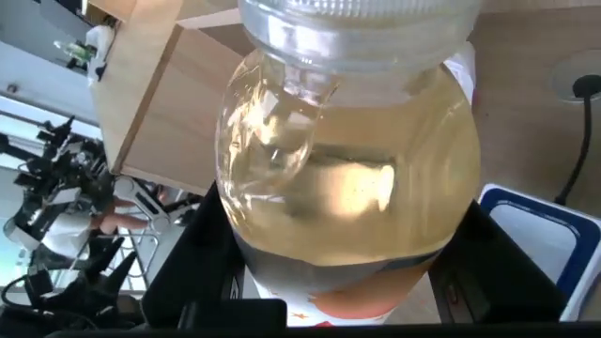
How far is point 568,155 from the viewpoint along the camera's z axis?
12.87 inches

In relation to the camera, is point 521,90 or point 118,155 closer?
point 521,90

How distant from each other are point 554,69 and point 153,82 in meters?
0.67

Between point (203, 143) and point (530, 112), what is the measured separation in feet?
2.05

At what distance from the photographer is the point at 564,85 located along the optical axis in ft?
1.16

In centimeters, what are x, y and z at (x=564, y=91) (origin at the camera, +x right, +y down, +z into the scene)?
(30.4, -8.7, 35.1)

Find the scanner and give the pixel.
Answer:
[540, 226]

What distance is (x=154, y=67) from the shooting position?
2.113 ft

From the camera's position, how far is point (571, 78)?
0.35 meters

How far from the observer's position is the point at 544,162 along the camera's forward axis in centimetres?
33.9

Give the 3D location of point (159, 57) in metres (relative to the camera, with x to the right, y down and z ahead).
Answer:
(-0.291, -0.228, 0.636)

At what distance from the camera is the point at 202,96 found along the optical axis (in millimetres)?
691

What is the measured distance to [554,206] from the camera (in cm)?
28.6

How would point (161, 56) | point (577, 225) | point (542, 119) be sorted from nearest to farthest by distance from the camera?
point (577, 225) → point (542, 119) → point (161, 56)

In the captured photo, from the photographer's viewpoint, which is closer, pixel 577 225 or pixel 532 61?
pixel 577 225

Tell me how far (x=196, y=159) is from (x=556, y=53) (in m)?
0.68

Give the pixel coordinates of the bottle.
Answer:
(346, 177)

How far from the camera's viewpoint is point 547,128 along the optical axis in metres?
0.35

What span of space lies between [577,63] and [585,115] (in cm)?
6.9
